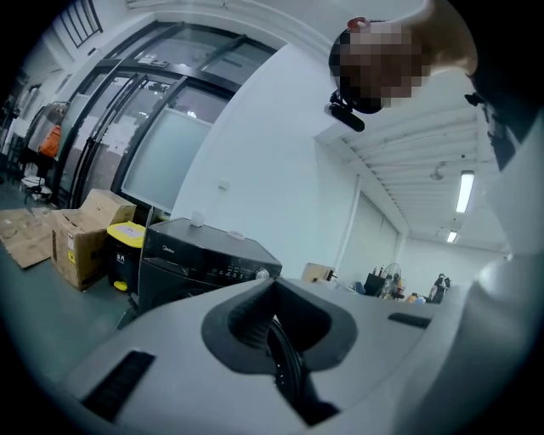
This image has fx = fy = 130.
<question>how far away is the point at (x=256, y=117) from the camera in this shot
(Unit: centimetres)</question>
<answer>It's about 125.3 cm away.</answer>
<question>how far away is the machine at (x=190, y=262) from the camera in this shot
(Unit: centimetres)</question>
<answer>It's about 40.9 cm away.</answer>
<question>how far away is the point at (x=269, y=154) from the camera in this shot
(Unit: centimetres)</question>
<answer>It's about 135.4 cm away.</answer>
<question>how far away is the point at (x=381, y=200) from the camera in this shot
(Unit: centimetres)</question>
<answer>It's about 249.0 cm away.</answer>
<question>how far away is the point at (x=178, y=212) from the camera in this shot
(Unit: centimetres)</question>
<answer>It's about 103.2 cm away.</answer>
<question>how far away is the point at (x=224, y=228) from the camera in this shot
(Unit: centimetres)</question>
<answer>It's about 123.5 cm away.</answer>
